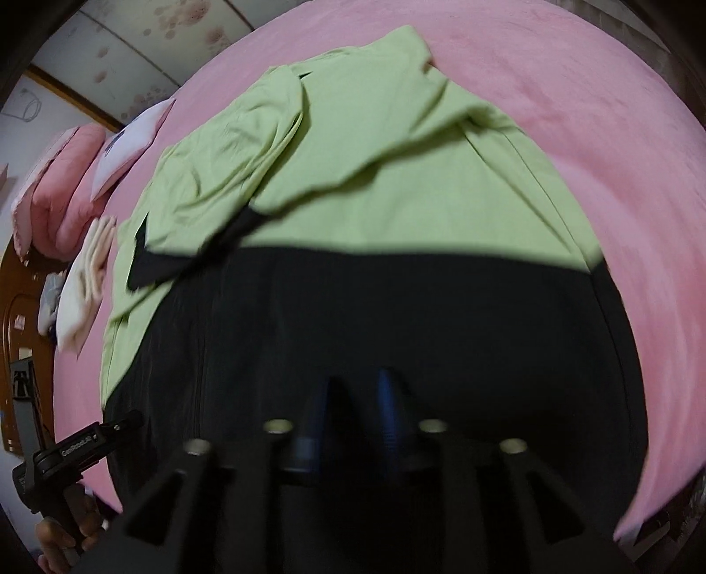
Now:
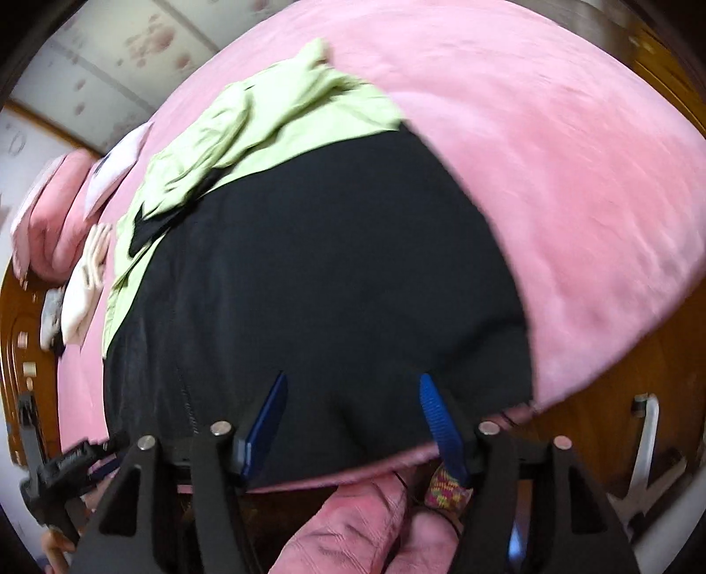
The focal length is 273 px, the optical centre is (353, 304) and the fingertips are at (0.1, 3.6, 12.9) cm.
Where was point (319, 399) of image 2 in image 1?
out of view
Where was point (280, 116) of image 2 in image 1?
[380, 148]
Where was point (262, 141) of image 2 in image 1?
[340, 186]
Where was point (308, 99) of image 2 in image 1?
[429, 129]
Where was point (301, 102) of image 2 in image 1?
[417, 131]
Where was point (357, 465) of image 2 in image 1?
out of view
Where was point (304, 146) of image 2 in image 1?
[433, 235]
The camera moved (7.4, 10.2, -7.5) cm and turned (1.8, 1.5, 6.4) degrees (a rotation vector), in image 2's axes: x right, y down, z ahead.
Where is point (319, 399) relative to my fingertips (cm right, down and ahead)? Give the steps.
Same point in image 1: out of view, so can't triangulate
Estimated depth ≈ 14.8 cm
Right of the camera ≈ -1.9 cm
Down from the camera ≈ 5.4 cm
Offset = (right, down, depth) - fingertips = (-1.9, 5.4, 14.8) - (0.1, 3.6, 12.9) = (-2.0, 1.8, 1.9) cm
Between the fingers? no
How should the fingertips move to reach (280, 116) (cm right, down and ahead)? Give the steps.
Same point in image 1: (380, 148)
Lens distortion: too large to triangulate
Estimated depth ≈ 22.5 cm
Right of the camera ≈ -7.6 cm
Down from the camera ≈ -19.4 cm
Offset = (right, down, depth) - fingertips = (-7.6, -19.4, 22.5) - (0.1, 3.6, 12.9) = (-7.7, -23.0, 9.6) cm
Between the fingers? no
